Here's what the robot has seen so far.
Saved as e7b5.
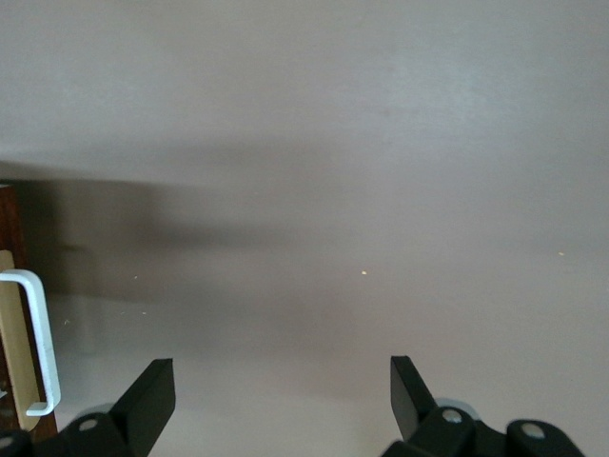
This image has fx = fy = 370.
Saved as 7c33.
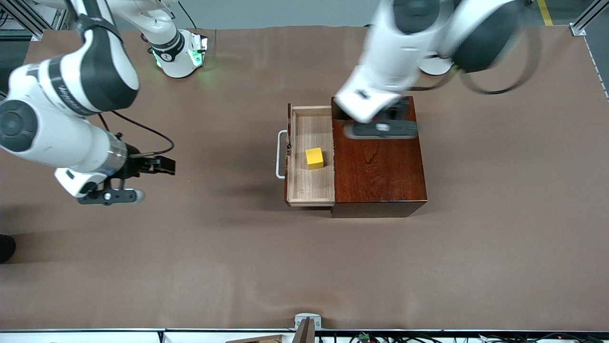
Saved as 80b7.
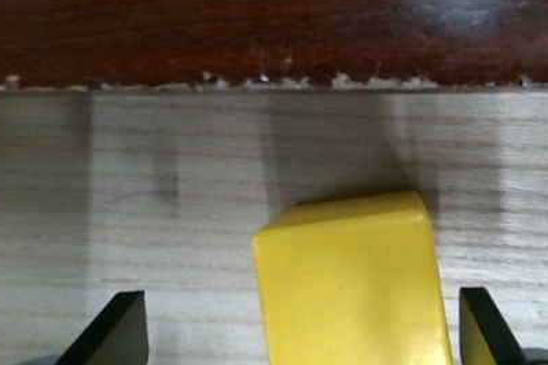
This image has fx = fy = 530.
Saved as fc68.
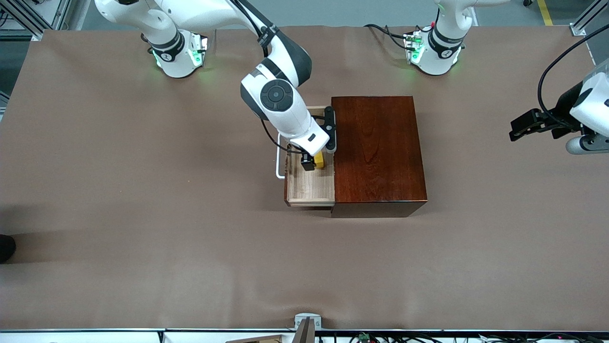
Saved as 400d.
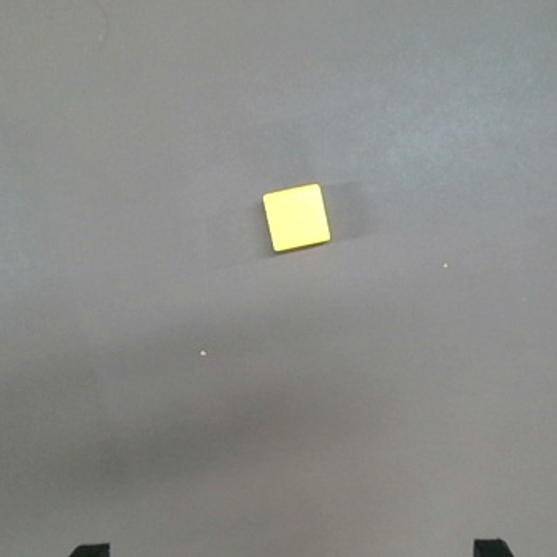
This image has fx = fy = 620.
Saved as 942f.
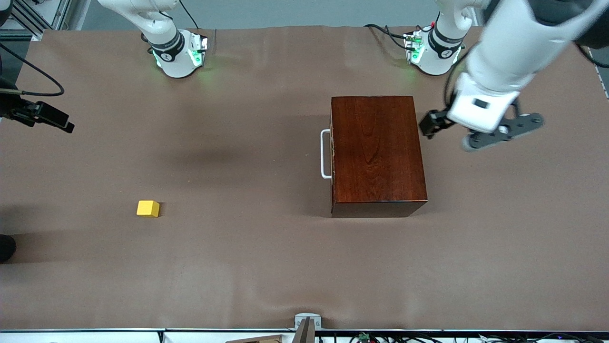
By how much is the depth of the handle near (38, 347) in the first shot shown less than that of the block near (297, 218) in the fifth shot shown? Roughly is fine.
6 inches.
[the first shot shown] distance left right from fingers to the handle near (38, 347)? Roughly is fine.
10 inches left.
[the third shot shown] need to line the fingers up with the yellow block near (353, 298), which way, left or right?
Right.
